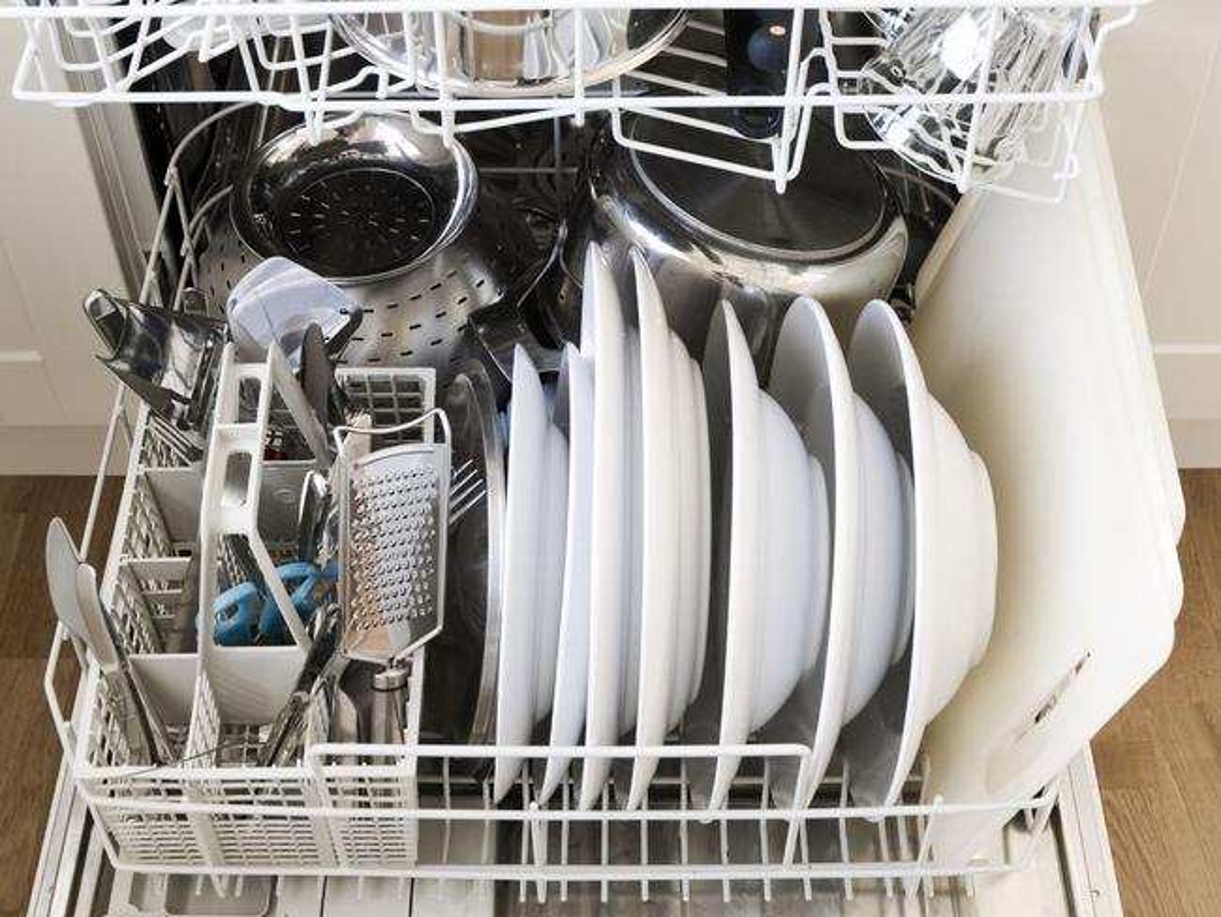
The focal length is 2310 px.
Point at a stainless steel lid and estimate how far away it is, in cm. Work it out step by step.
Location: (472, 575)
Edge pixels: (461, 741), (479, 365)
Apparent size = √((479 − 461)² + (741 − 365)²) = 376 px
Real size ≈ 19.5 cm
Depth = focal length × real size ÷ apparent size = 2310 × 19.5 ÷ 376 = 119.8 cm
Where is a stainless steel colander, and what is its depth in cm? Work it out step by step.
Location: (376, 235)
Edge pixels: (233, 186), (526, 284)
Apparent size = √((526 − 233)² + (284 − 186)²) = 309 px
Real size ≈ 17.0 cm
Depth = focal length × real size ÷ apparent size = 2310 × 17.0 ÷ 309 = 127.1 cm
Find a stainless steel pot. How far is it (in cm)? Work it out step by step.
Location: (733, 233)
Edge pixels: (568, 222), (906, 241)
Apparent size = √((906 − 568)² + (241 − 222)²) = 339 px
Real size ≈ 17.9 cm
Depth = focal length × real size ÷ apparent size = 2310 × 17.9 ÷ 339 = 122.0 cm
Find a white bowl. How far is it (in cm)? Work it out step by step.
Location: (756, 555)
Edge pixels: (718, 807), (729, 307)
Apparent size = √((729 − 718)² + (807 − 307)²) = 500 px
Real size ≈ 23.9 cm
Depth = focal length × real size ÷ apparent size = 2310 × 23.9 ÷ 500 = 110.4 cm
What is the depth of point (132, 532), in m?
1.171
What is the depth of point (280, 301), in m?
1.186
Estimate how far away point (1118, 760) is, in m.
1.473
